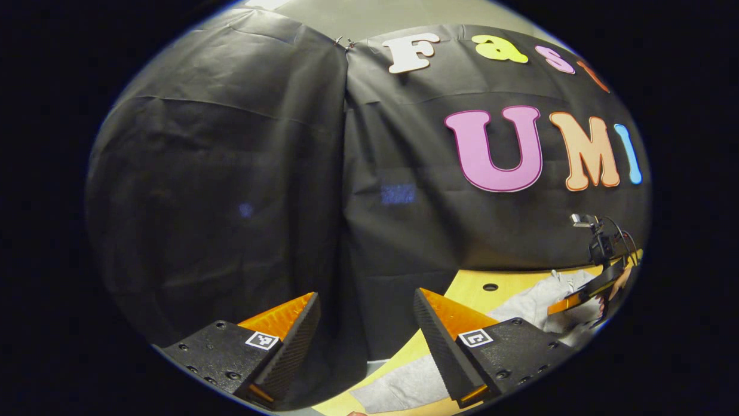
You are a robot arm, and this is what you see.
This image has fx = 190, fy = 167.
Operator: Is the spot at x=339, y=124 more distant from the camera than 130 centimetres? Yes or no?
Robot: no
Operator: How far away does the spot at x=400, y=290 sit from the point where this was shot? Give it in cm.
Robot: approximately 62.8 centimetres
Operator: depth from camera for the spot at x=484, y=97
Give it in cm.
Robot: approximately 45.5 centimetres
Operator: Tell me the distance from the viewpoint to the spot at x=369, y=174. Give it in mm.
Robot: approximately 648 millimetres
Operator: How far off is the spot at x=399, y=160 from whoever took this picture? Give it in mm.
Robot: approximately 627 millimetres
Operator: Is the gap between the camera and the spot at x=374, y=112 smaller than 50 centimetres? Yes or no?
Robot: no
